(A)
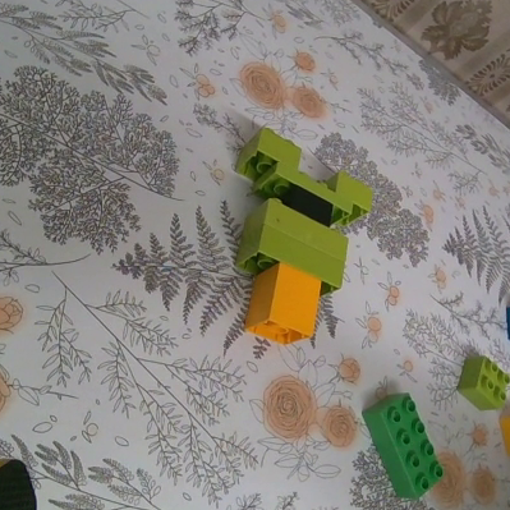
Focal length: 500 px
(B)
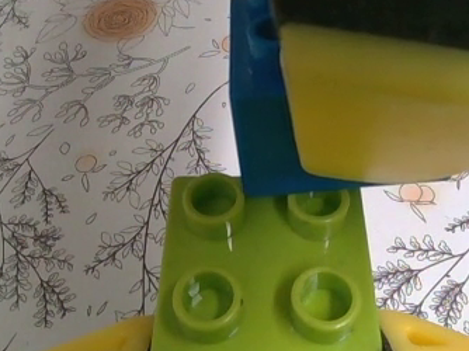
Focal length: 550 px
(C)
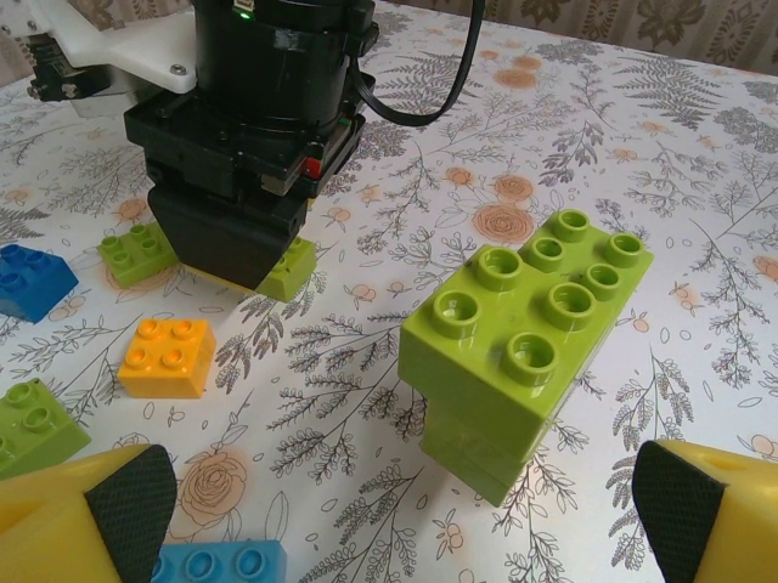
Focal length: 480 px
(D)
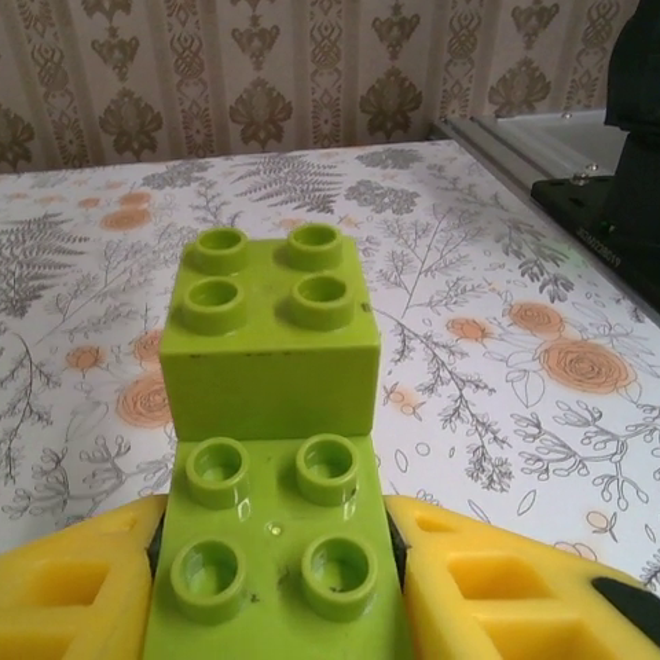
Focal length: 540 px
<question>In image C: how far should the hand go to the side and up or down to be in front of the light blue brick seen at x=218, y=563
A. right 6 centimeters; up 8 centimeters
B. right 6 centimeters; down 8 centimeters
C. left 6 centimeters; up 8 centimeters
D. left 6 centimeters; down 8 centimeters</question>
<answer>D. left 6 centimeters; down 8 centimeters</answer>
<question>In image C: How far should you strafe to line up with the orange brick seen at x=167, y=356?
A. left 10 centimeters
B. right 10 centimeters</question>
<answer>A. left 10 centimeters</answer>
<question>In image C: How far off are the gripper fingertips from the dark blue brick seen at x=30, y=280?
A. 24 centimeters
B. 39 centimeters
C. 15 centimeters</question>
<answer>A. 24 centimeters</answer>
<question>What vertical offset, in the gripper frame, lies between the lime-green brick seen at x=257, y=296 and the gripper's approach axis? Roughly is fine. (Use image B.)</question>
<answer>up 2 centimeters</answer>
